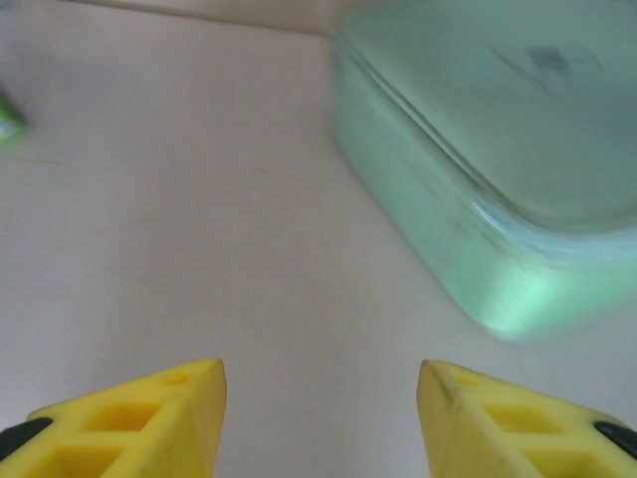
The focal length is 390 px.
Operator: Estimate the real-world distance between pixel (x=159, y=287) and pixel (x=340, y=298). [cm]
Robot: 12 cm
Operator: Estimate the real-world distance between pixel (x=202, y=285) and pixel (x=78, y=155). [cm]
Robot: 20 cm
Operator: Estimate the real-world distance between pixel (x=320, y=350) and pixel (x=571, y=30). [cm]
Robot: 27 cm
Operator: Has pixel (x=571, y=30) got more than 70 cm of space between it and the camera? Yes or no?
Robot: No
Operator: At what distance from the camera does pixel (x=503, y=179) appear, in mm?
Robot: 187 mm
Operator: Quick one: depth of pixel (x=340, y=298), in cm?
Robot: 25 cm
